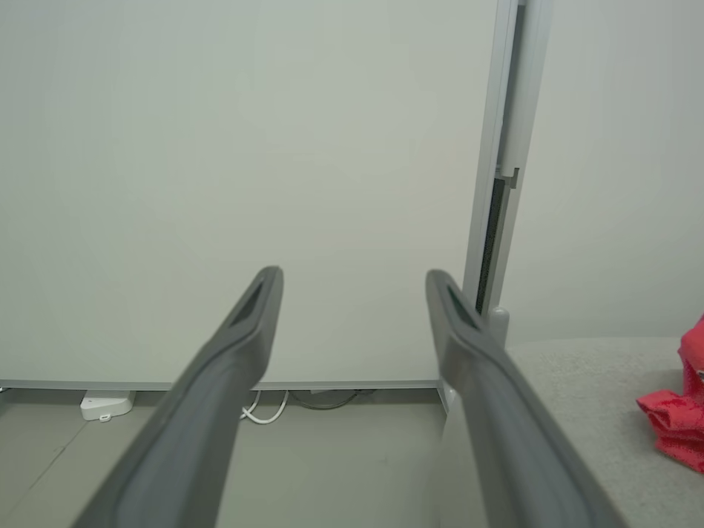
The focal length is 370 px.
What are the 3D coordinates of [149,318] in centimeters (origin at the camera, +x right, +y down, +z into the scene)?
(-37.3, 10.1, 66.8)

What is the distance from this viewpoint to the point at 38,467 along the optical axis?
0.628 m

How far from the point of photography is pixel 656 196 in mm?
588

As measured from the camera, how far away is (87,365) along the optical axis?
70.8 cm

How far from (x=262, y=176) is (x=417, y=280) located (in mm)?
315

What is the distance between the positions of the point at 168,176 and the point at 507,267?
0.591m

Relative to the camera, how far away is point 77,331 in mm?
678

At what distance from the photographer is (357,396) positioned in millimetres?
810

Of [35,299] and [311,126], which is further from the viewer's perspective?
[35,299]

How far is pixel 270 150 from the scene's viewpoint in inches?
21.97

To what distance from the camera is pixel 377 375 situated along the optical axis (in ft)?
2.389

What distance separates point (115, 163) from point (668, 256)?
3.146 feet

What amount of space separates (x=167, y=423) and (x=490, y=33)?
606 mm

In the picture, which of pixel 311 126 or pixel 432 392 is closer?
pixel 311 126

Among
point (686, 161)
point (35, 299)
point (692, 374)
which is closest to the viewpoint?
point (692, 374)

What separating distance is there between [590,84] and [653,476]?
527 millimetres

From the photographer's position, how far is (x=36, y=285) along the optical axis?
64.1 centimetres

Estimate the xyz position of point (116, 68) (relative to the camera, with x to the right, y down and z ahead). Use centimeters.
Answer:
(-34.0, -28.2, 51.2)

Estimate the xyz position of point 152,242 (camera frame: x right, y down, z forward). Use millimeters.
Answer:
(-337, -37, 612)

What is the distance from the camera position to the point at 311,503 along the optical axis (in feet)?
1.917

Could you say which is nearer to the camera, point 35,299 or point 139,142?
point 139,142

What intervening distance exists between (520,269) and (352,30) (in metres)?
0.478

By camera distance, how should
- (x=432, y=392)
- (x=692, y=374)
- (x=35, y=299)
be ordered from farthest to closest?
(x=432, y=392)
(x=35, y=299)
(x=692, y=374)
